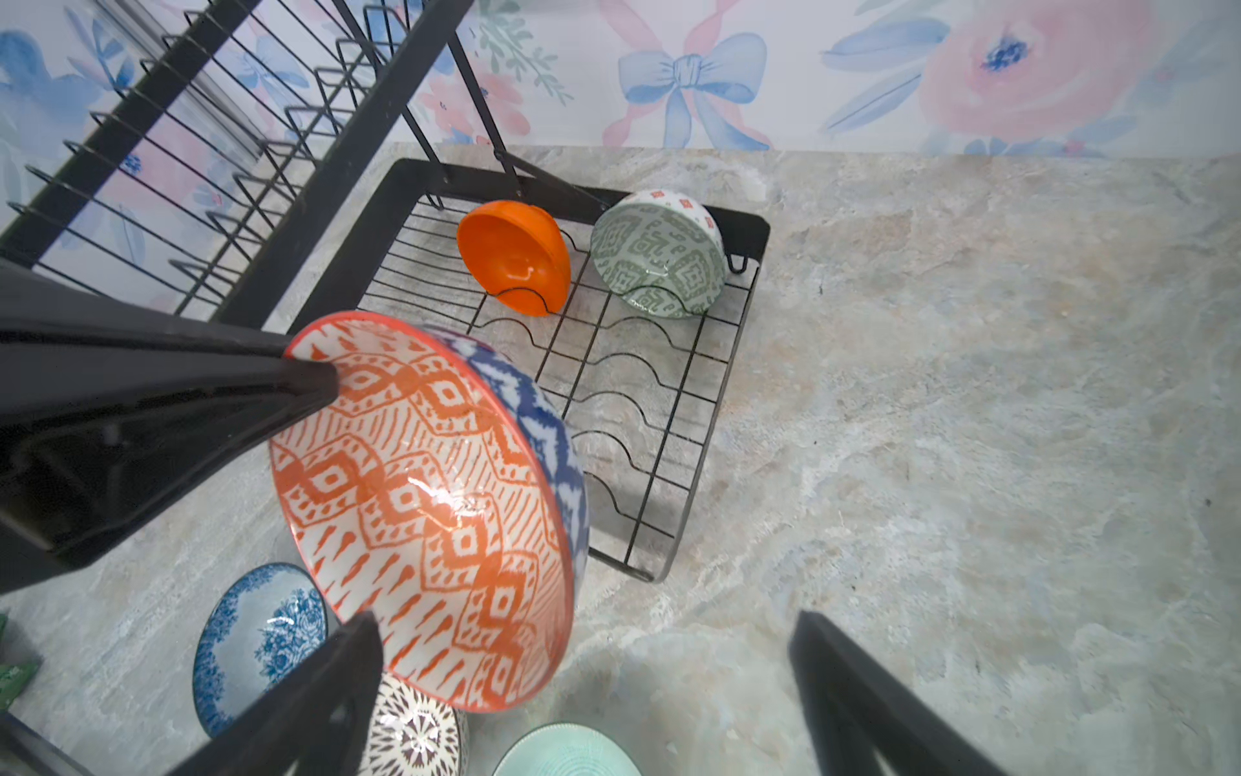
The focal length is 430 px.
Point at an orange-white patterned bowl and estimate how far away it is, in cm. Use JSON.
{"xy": [411, 483], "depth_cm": 17.5}
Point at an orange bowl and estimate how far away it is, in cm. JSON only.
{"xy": [510, 244], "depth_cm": 40.4}
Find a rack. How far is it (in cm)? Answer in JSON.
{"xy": [631, 373], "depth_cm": 40.4}
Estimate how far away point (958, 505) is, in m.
0.32
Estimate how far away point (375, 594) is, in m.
0.16
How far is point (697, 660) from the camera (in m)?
0.32
